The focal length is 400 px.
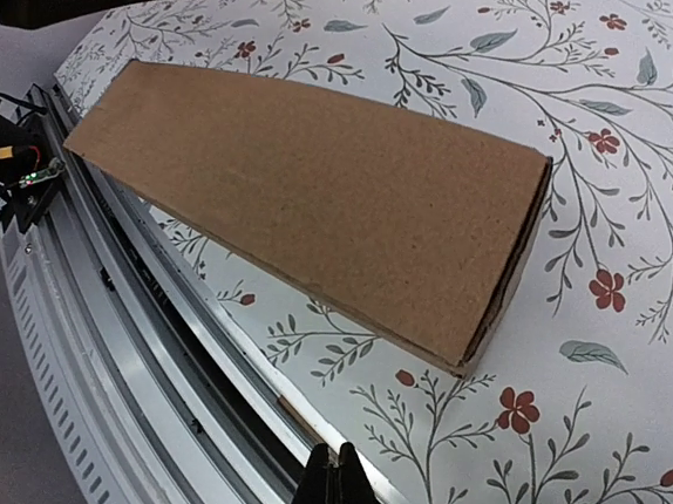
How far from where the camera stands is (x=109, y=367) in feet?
0.706

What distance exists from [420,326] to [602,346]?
0.115 m

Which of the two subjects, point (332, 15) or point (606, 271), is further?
point (332, 15)

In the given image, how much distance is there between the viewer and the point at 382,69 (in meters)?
0.217

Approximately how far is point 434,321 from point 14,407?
0.353 meters

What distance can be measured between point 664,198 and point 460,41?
142mm

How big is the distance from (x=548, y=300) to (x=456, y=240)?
0.100 m

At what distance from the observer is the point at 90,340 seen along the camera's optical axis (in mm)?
228

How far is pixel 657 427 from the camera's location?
11.6 centimetres

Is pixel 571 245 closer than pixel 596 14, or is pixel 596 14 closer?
pixel 571 245

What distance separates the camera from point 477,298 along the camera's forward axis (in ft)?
0.235

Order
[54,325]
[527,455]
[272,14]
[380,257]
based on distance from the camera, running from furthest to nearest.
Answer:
[272,14], [54,325], [527,455], [380,257]

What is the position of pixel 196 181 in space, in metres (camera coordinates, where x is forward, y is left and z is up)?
(0.105, 0.039, 0.020)

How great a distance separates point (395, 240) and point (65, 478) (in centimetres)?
28.4

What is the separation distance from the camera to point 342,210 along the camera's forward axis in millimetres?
87

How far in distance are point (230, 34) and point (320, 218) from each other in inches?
10.66

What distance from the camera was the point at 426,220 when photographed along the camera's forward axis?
0.263 feet

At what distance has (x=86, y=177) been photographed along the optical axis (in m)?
0.292

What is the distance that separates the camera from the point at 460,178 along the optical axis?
8.1 cm

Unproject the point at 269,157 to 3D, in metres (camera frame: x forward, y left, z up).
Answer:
(0.100, 0.017, 0.024)

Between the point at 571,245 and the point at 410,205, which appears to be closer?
the point at 410,205

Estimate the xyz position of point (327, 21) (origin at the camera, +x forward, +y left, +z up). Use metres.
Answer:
(0.248, 0.005, 0.161)

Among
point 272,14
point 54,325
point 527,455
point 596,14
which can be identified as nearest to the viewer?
point 527,455
